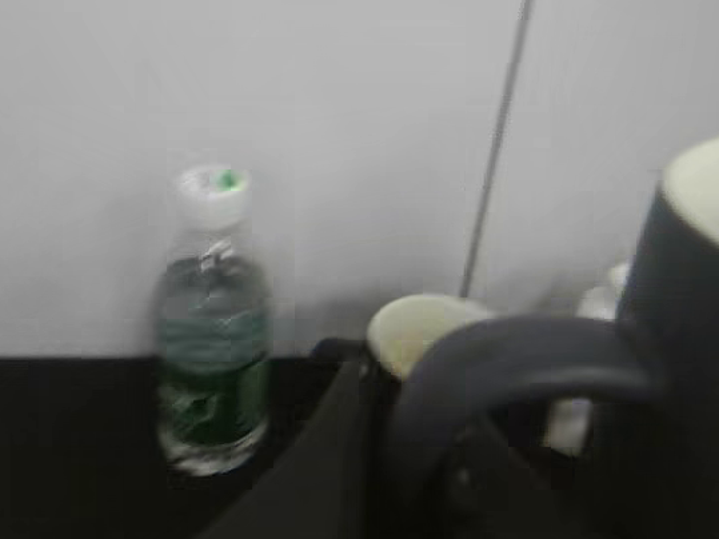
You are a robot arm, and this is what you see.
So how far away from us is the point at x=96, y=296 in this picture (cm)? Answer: ~42.8 cm
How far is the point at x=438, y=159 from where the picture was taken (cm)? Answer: ~40.5 cm
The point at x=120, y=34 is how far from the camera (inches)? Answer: ~13.5 in
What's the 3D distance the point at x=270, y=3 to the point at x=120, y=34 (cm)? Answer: ~7.9 cm
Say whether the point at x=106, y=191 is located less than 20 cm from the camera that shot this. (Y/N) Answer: N
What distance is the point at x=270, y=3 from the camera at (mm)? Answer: ~344 mm
